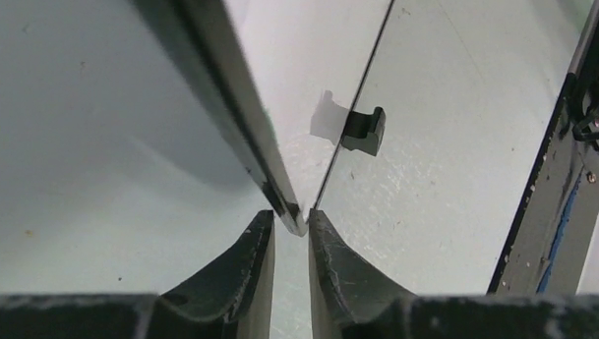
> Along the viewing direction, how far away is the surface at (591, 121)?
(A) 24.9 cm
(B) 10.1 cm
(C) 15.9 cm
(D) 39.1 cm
(D)
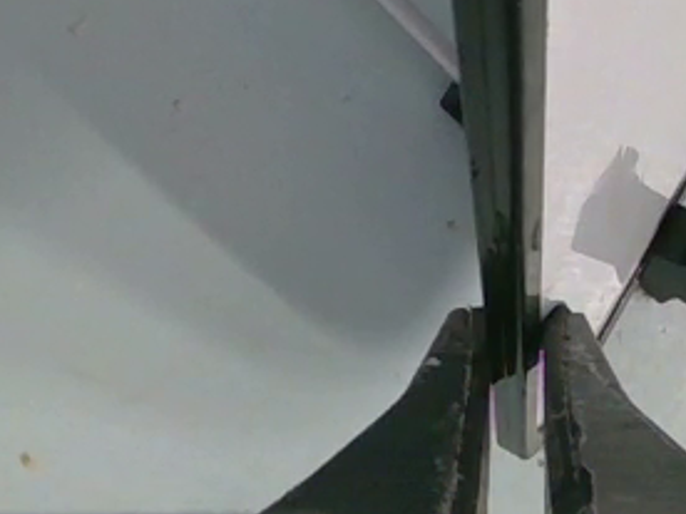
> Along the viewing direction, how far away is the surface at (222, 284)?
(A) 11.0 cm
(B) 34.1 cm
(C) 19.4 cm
(C)
